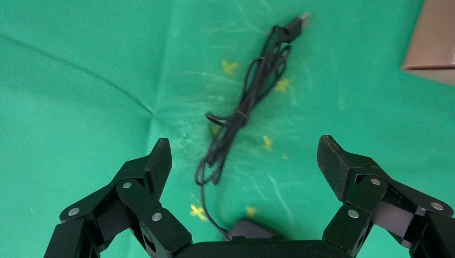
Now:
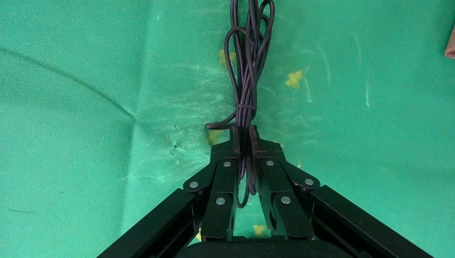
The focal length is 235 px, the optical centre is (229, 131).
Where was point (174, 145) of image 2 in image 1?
[183, 136]
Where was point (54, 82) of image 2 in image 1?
[91, 83]
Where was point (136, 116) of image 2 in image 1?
[154, 112]
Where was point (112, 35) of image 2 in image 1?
[139, 47]
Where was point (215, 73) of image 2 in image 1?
[218, 79]
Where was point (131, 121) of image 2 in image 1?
[150, 116]
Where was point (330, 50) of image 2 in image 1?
[311, 64]
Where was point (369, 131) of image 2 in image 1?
[342, 130]
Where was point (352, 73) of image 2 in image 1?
[328, 82]
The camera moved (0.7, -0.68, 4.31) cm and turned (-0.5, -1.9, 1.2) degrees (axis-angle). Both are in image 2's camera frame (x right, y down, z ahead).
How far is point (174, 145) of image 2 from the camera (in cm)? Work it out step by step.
In image 1: (183, 136)
Lens distortion: small
Without the rotation = (183, 136) rotated by (0.5, 1.9, -1.2) degrees = (191, 135)
Shift in x = 191 - 174 = 17 px
Pixels from centre = 191 - 229 = -38 px
Depth = (focal length × move right - pixels from centre × move ahead) / shift = (235 × 0.7 - (-38) × 4.31) / 17 = (164.5 - (-163.78)) / 17 = 328.28 / 17 = 19.3 cm
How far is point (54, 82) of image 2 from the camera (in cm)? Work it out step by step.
In image 1: (91, 83)
Lens distortion: small
Without the rotation = (91, 83) rotated by (0.5, 1.9, -1.2) degrees = (100, 85)
Shift in x = 100 - 54 = 46 px
Pixels from centre = 100 - 229 = -129 px
Depth = (focal length × move right - pixels from centre × move ahead) / shift = (235 × 0.7 - (-129) × 4.31) / 46 = (164.5 - (-555.99)) / 46 = 720.49 / 46 = 15.7 cm
